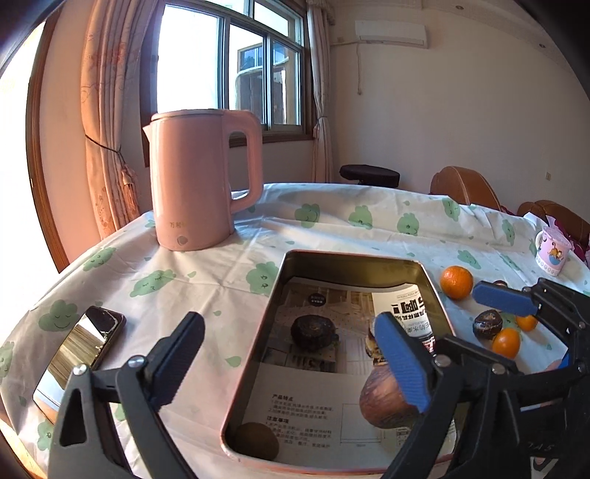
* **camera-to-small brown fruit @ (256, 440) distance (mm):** 107
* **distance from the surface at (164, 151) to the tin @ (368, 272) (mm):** 308
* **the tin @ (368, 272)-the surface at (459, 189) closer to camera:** tin @ (368, 272)
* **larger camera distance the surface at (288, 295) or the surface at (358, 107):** surface at (358, 107)
